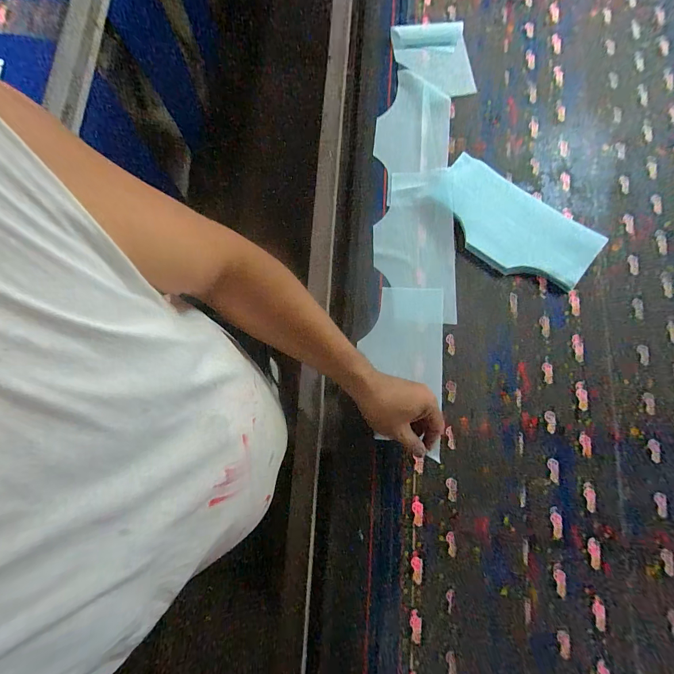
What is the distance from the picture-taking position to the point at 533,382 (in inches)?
21.35

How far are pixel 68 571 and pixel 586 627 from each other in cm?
64.9

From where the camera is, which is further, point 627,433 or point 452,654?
point 627,433

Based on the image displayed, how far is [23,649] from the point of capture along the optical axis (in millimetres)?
175

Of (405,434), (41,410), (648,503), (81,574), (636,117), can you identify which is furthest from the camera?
(636,117)

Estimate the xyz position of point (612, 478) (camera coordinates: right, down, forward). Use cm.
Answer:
(42.2, 21.8, 51.1)

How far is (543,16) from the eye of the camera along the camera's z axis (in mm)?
719

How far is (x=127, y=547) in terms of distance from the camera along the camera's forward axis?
0.756ft

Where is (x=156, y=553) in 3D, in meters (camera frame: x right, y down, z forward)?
(-0.143, 0.171, 0.256)

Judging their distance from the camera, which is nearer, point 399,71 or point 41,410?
point 41,410

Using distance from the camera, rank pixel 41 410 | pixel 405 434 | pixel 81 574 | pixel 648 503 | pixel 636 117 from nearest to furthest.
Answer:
pixel 41 410 < pixel 81 574 < pixel 405 434 < pixel 648 503 < pixel 636 117

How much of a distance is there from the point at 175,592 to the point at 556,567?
1.696 feet

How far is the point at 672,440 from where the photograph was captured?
0.53 meters

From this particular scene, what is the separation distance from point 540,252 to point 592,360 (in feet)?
0.65

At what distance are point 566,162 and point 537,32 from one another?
0.32 metres

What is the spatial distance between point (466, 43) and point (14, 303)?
2.920ft

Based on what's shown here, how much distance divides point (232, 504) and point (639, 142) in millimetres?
923

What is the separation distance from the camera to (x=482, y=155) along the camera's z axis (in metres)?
0.63

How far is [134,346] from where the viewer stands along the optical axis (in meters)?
0.22

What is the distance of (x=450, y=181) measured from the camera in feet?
2.00

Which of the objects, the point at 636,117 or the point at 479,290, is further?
the point at 636,117

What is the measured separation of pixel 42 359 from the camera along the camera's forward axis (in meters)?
0.17

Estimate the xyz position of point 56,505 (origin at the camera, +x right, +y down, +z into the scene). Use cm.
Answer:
(-16.0, 9.6, 18.4)
